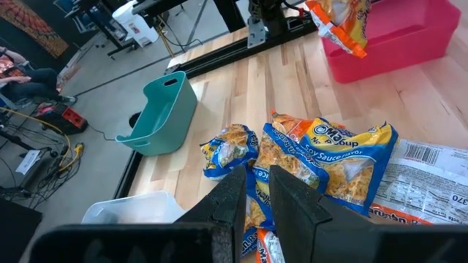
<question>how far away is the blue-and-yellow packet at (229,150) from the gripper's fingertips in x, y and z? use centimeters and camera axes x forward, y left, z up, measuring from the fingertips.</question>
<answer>24.7, 1.9, -0.7</answer>
